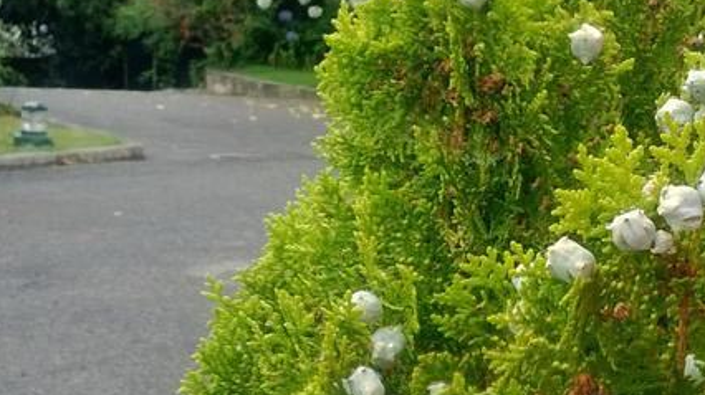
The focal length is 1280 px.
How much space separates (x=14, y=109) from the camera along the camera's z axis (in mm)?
16639

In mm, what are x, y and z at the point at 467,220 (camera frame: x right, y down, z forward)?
(158, 32, 1757)

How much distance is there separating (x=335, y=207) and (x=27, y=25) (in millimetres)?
33158

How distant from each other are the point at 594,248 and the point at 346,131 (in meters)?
0.54

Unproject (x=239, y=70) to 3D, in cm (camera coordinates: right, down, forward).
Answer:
(-226, -258, 2640)

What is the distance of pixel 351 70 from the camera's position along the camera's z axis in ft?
5.82

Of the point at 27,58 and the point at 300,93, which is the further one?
the point at 27,58

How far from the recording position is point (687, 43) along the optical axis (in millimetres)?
1985

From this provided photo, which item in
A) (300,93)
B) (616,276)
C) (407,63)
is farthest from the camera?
(300,93)

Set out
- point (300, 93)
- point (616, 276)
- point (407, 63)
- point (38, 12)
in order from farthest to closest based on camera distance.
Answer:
point (38, 12), point (300, 93), point (407, 63), point (616, 276)

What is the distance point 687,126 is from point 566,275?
26cm

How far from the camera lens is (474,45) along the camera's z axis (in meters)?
1.70

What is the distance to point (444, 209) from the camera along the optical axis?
1.77 metres

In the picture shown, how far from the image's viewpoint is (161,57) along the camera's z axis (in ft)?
99.0

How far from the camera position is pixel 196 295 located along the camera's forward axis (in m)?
8.12

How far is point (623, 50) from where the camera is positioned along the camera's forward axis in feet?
6.49

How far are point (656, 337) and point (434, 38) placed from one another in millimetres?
533

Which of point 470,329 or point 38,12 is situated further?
point 38,12

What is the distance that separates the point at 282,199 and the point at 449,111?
32.2ft

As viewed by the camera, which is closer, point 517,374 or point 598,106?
point 517,374

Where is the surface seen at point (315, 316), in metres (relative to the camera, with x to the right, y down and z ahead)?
(-0.05, 0.16, 1.71)

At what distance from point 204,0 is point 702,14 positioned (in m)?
26.2

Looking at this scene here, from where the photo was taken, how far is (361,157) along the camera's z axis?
1.83 m
